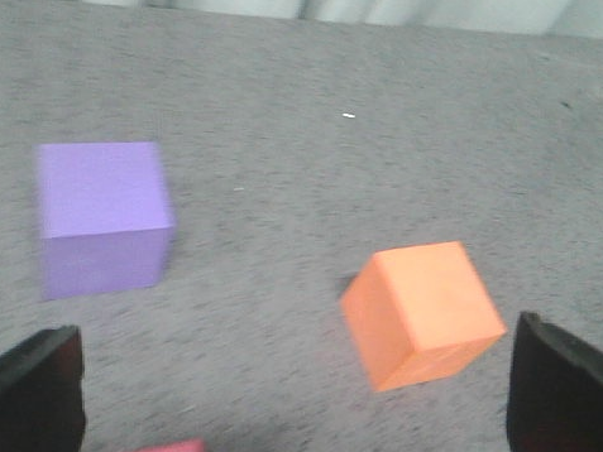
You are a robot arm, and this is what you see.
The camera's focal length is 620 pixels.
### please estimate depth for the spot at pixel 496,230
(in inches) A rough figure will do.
19 inches from the camera.

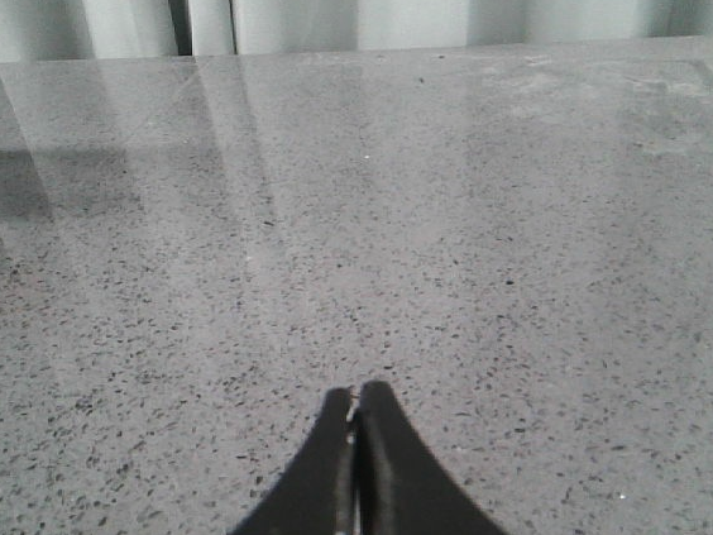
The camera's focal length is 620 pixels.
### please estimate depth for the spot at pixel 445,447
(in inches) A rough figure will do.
8 inches from the camera.

